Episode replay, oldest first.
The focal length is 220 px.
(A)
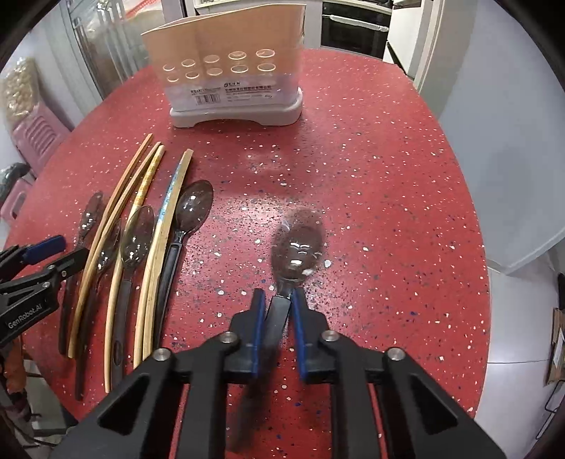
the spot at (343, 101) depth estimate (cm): 23
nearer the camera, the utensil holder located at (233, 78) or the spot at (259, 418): spot at (259, 418)
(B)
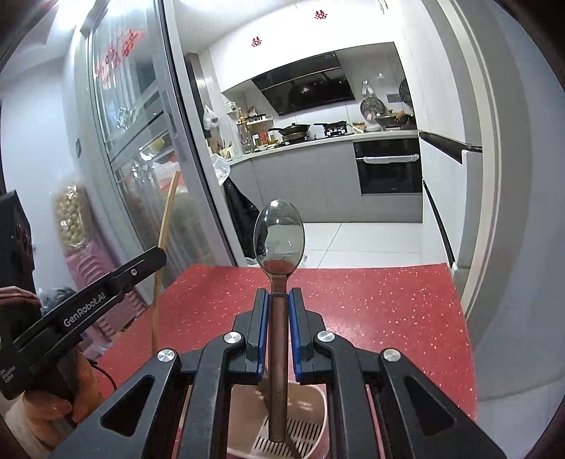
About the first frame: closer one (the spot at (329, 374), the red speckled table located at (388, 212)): spot at (329, 374)
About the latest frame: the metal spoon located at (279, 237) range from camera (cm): 13
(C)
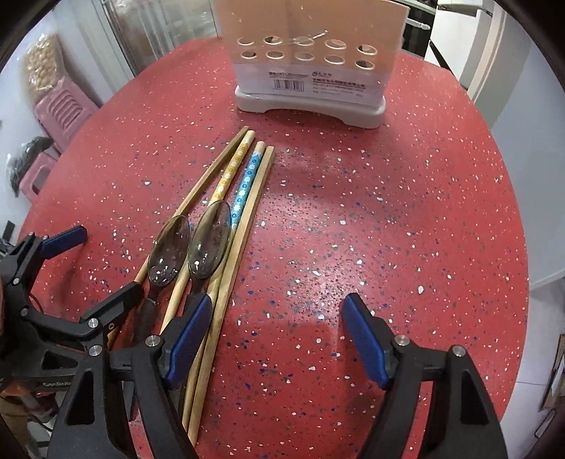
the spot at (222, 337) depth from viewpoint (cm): 12
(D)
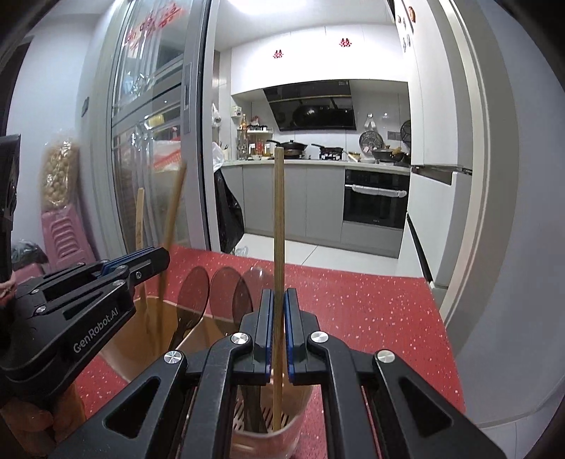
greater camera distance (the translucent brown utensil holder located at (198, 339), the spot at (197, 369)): translucent brown utensil holder located at (198, 339)
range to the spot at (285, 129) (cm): 226
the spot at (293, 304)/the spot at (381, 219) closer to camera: spot at (293, 304)
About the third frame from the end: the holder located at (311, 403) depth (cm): 15
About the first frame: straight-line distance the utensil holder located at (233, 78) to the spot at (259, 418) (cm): 26
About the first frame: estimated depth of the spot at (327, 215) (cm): 15
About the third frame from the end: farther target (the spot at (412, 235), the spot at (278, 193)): spot at (278, 193)
